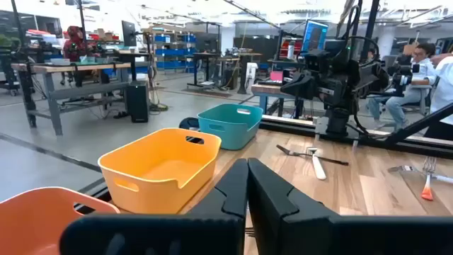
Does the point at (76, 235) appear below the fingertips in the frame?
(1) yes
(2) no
1
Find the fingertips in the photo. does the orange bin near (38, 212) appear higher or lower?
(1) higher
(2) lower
2
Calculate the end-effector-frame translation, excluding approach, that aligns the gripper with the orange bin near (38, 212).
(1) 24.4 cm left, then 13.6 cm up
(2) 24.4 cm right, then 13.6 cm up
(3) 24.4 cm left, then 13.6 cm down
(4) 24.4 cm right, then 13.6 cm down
3
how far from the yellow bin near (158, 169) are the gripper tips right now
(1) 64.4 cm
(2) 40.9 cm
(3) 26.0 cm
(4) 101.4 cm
2
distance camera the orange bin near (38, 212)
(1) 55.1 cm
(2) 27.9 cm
2
